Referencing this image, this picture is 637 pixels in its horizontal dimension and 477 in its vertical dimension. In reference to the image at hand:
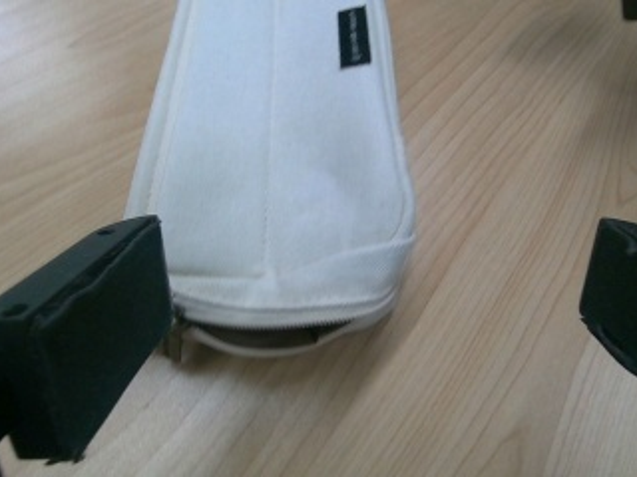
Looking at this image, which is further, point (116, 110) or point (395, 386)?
point (116, 110)

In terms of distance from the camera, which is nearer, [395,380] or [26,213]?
[395,380]

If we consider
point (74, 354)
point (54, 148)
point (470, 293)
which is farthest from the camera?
point (54, 148)

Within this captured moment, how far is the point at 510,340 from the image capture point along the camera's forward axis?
17.6 cm

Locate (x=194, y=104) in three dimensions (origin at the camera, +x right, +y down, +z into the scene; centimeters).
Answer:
(-5.4, -5.9, 19.3)

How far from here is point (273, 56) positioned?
206 millimetres

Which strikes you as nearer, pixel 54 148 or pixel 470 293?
pixel 470 293

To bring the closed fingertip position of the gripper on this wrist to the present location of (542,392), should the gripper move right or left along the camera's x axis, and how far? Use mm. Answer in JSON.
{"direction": "right", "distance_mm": 72}

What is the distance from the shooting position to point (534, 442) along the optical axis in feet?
0.51

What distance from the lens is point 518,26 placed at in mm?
294

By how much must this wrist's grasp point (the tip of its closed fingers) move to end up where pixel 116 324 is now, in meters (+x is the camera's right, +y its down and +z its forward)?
(-0.052, 0.013, -0.035)

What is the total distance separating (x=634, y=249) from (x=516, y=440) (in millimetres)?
113

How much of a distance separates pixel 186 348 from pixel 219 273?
0.121 feet

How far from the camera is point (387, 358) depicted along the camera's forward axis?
0.17 m

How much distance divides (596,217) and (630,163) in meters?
0.05

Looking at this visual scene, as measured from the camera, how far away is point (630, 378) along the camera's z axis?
0.17m

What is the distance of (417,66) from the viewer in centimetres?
26.2

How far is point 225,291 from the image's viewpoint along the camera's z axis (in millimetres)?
147

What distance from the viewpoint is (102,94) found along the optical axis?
0.23 meters

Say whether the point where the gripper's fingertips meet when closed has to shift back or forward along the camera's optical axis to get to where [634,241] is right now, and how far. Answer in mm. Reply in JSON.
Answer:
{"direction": "back", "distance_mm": 36}

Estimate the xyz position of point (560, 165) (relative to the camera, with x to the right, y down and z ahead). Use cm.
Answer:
(13.4, -4.0, 22.9)

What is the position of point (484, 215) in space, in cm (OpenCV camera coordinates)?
(8.2, -1.1, 20.8)

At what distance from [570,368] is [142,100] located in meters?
0.24

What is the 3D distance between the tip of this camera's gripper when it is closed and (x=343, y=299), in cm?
4.1

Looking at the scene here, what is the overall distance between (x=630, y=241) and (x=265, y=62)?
17.4 cm

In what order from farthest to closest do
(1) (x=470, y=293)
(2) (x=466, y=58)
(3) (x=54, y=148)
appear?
(2) (x=466, y=58)
(3) (x=54, y=148)
(1) (x=470, y=293)

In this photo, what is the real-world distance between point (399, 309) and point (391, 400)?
37mm
